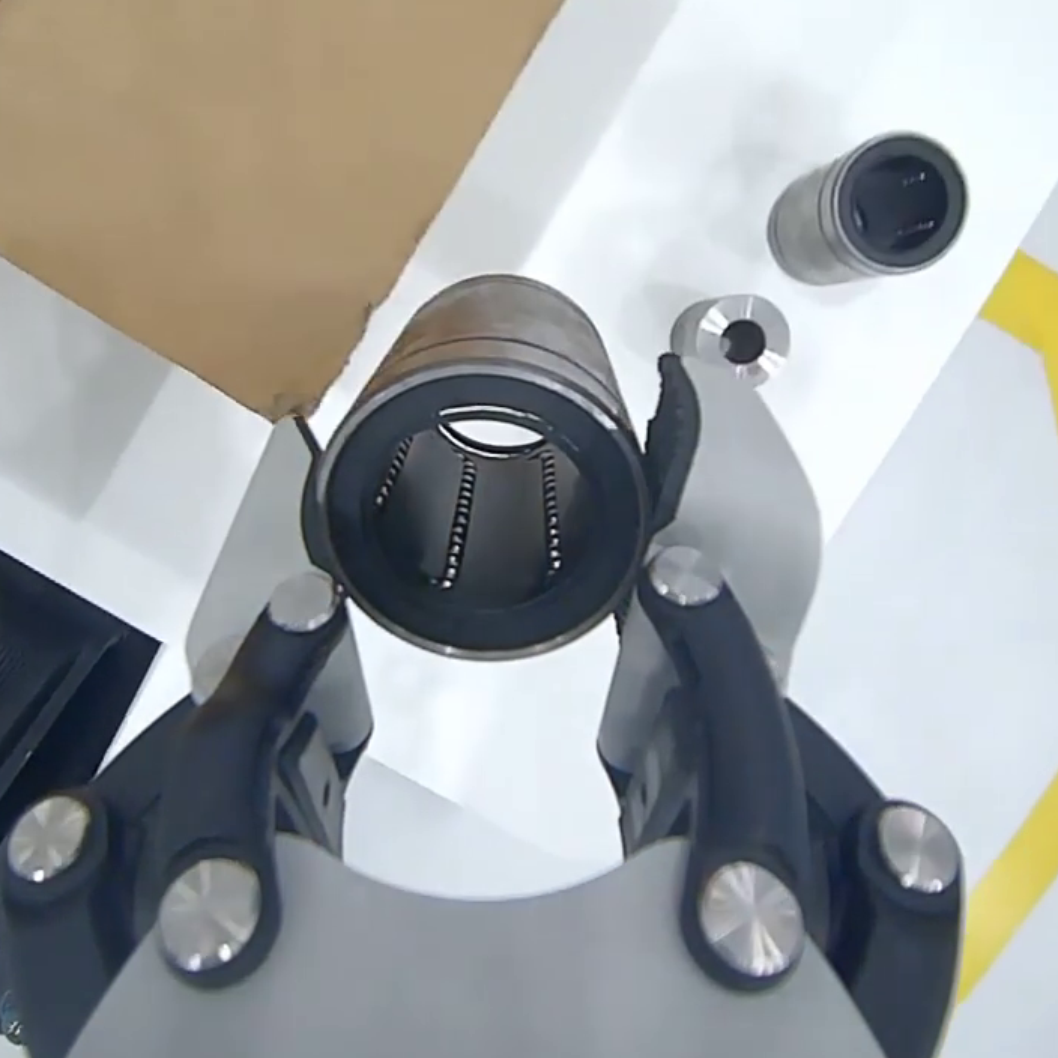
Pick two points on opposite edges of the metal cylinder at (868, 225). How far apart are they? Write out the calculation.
Actual size ~ 4.6 cm
Opposite edges: (854, 151), (878, 273)
Apparent size = sqrt((878 - 854)**2 + (273 - 151)**2) = 124 px
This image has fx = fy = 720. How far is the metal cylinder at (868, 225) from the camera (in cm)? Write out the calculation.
Distance from the camera = focal length * actual size / apparent size = 720 * 4.6 / 124 = 26.7 cm
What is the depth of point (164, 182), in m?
0.180
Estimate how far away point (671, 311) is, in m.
0.336
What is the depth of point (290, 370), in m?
0.188
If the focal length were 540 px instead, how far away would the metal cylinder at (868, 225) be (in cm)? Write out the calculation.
Distance from the camera = focal length * actual size / apparent size = 540 * 4.6 / 124 = 20.0 cm
